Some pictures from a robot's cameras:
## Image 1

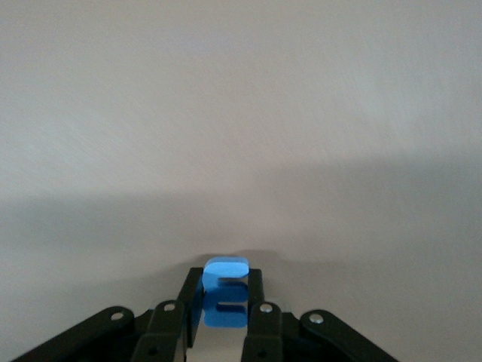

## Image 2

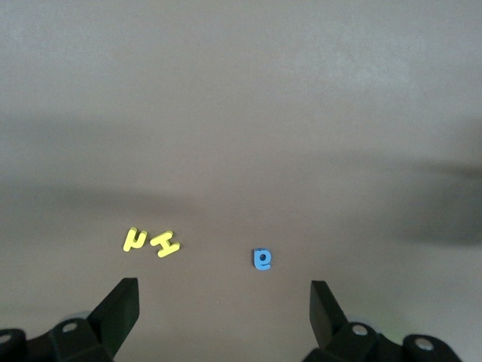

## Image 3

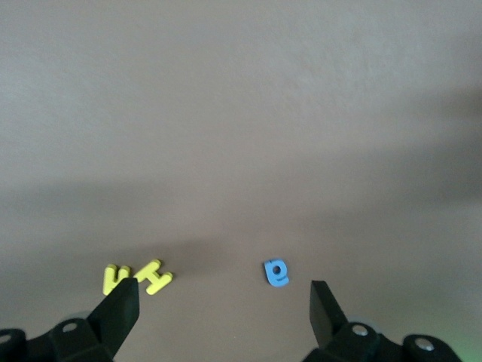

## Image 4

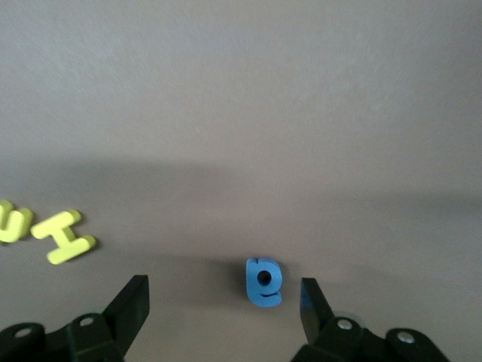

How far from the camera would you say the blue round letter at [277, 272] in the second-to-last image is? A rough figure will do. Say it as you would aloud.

thirty-four centimetres

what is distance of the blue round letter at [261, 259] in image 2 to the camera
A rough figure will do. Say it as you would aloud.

forty-two centimetres

